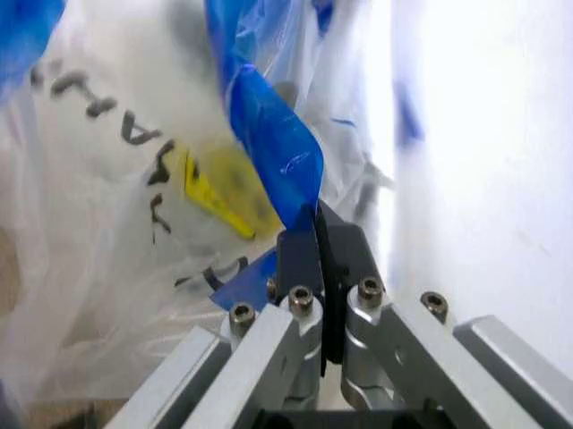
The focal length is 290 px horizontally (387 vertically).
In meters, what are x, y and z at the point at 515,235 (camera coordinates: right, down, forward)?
(0.197, 0.011, 0.243)

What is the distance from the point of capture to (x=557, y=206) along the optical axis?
22.7 centimetres

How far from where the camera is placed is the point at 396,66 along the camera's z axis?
0.250m

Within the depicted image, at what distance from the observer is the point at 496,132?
0.761 feet

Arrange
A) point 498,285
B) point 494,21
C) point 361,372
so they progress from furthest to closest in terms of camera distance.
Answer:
1. point 498,285
2. point 494,21
3. point 361,372

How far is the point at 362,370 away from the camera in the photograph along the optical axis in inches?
3.63

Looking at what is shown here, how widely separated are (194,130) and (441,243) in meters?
0.262

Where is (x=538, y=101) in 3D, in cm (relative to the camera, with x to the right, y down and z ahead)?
(19.3, -6.6, 21.6)

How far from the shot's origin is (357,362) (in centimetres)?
9.2

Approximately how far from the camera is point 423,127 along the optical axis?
0.252 m

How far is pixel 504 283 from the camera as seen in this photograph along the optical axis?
25.5 centimetres

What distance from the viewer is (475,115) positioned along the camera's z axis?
0.235 m

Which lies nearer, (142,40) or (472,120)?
(472,120)

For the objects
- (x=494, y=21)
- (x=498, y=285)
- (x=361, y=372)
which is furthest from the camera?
(x=498, y=285)

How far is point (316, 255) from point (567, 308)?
0.267 m

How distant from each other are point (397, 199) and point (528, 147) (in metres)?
0.103

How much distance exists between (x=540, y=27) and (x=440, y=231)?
13.4cm

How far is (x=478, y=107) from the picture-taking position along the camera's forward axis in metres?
0.233

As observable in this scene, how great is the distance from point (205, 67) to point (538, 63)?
0.909 ft

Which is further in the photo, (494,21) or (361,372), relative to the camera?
(494,21)

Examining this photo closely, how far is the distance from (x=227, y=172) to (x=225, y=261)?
74 millimetres

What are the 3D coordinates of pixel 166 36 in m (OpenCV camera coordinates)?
(-0.115, -0.135, 0.284)

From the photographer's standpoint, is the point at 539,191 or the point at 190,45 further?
the point at 190,45
